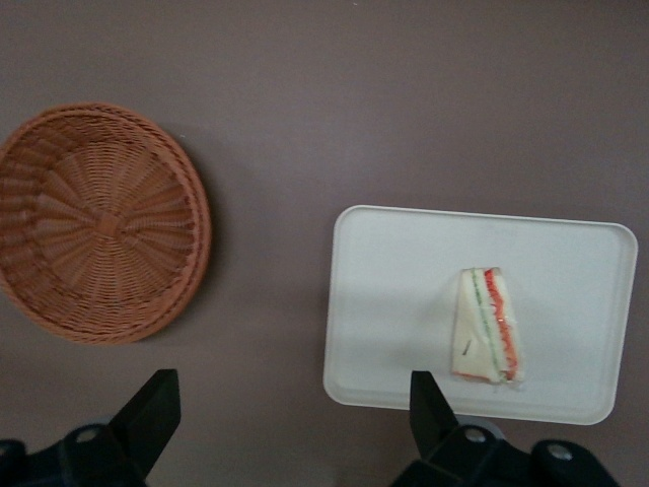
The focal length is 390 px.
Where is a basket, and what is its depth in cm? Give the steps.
Location: (106, 230)
Edge pixels: (105, 105), (105, 343)
Size in the image = 343 − 105 = 238 px
Real size ≈ 28.7 cm
Distance = focal length × real size / size in the image = 390 × 28.7 / 238 = 47.0 cm
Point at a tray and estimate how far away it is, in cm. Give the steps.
Location: (400, 258)
Edge pixels: (330, 304), (625, 326)
Size in the image = √((625 − 330)² + (326 − 304)²) = 296 px
Real size ≈ 38.0 cm
Distance = focal length × real size / size in the image = 390 × 38.0 / 296 = 50.1 cm
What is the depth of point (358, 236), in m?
0.508
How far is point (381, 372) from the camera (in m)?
0.524
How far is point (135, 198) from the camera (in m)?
0.506
